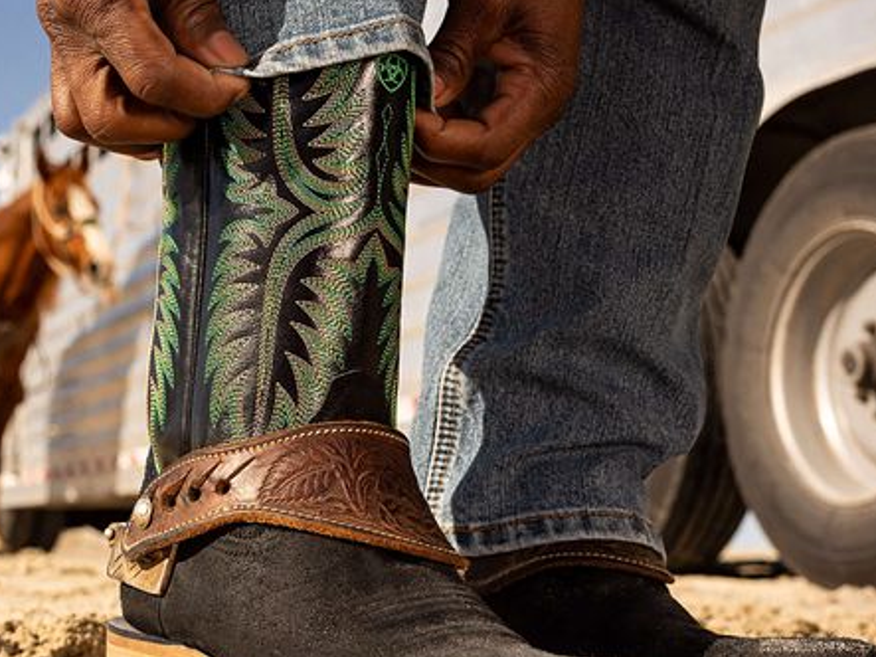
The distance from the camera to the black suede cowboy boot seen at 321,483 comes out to 1.2 meters.
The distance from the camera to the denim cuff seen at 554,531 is 1.4 meters.
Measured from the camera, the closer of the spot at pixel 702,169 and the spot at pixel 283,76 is the spot at pixel 283,76.
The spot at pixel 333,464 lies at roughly 1.2 meters from the camera.
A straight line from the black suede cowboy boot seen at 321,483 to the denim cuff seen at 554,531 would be 0.2 meters long.
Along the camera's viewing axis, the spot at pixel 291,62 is 1.3 meters out.
